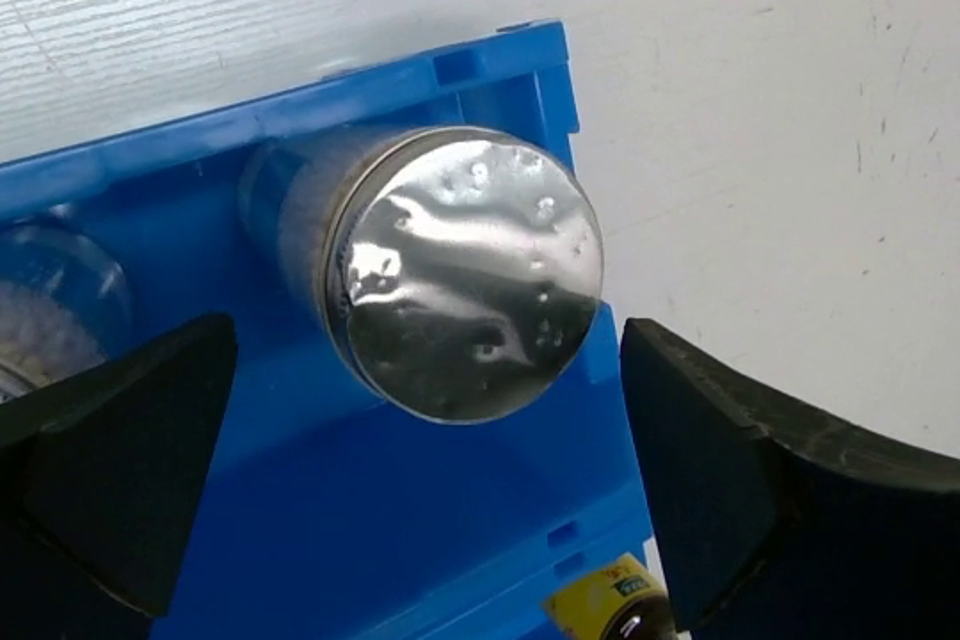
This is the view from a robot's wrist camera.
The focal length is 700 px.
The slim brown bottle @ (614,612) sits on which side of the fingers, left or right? right
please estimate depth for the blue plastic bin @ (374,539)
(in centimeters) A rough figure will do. about 23 cm
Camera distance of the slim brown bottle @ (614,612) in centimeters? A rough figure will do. about 25 cm
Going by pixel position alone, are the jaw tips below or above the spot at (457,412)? above
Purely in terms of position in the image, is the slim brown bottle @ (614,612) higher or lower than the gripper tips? lower
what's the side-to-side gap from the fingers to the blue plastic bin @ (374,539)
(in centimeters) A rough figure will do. left by 2 cm
